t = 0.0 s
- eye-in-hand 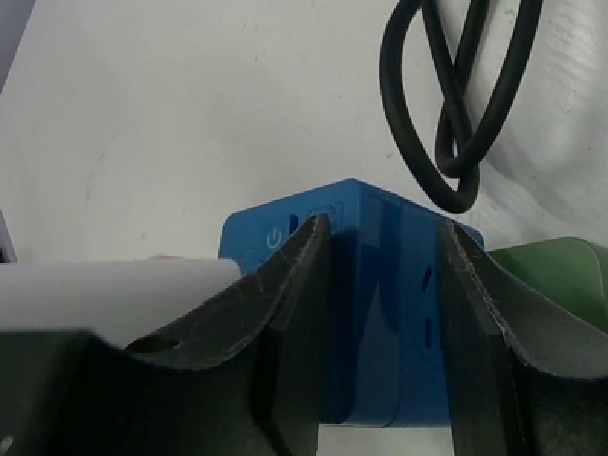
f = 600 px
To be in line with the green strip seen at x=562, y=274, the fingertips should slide 5 centimeters to the right.
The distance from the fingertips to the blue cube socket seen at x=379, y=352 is 3 centimeters.
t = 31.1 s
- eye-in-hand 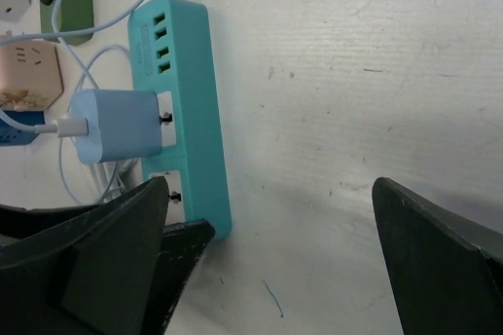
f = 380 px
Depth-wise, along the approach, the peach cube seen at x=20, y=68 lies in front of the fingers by 20 centimeters.
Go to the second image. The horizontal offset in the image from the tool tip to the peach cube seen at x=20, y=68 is 24 centimeters to the left.
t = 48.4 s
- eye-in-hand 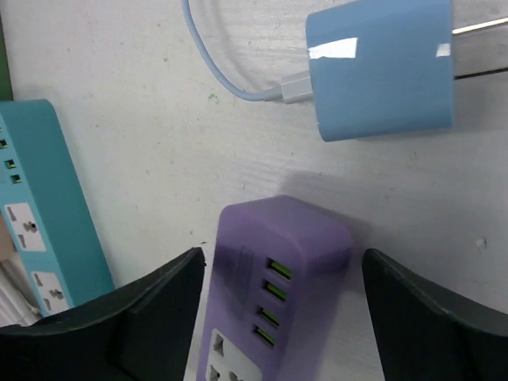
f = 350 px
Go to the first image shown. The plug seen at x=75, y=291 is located 7 centimeters from the end effector's fingertips.
